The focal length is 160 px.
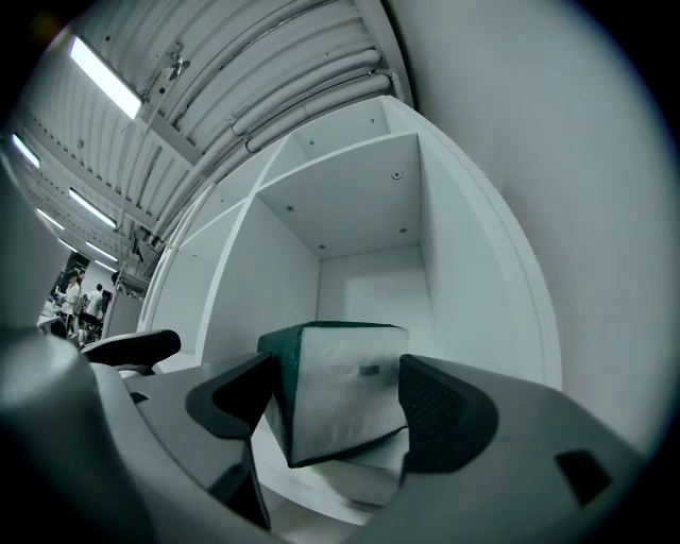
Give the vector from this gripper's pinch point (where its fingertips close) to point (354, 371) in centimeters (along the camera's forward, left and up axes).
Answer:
(-3.6, -1.5, 0.5)

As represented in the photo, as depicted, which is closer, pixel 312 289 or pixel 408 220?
pixel 408 220

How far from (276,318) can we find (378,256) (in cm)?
26.0

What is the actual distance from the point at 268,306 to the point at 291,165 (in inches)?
13.58

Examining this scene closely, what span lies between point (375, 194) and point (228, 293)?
26.1cm

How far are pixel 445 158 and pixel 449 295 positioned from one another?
154 mm

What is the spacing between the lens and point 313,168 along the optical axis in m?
0.207

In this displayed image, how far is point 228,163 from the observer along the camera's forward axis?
0.987 metres

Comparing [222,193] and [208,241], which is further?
[222,193]

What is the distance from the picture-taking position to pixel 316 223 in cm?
30.9

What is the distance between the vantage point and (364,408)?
0.217 ft

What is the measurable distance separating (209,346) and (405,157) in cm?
34.2

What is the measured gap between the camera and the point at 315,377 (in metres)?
0.065

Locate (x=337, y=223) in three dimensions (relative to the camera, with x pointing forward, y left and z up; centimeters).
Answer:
(30.9, 0.0, 9.8)

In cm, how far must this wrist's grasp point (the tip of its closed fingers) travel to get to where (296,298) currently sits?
22.6

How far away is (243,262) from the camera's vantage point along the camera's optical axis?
0.692 feet

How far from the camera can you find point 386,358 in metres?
0.077

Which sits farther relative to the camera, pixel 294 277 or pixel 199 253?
pixel 199 253

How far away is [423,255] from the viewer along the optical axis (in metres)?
0.312

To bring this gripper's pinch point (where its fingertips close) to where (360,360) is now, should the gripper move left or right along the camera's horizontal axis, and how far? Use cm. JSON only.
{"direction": "right", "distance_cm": 1.9}

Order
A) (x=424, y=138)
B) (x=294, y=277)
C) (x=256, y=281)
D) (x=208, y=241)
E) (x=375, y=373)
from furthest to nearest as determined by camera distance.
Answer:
(x=208, y=241), (x=294, y=277), (x=256, y=281), (x=424, y=138), (x=375, y=373)

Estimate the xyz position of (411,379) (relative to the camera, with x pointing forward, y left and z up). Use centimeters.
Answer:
(6.5, -3.6, -5.2)

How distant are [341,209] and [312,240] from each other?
0.368ft

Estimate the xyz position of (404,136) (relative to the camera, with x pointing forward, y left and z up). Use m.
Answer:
(0.156, -0.084, 0.172)

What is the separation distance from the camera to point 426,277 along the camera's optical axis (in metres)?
0.311

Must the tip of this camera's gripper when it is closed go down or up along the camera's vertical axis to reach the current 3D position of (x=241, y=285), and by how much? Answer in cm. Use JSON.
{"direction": "up", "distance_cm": 3.6}

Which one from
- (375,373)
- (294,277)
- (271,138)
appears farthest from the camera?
(271,138)
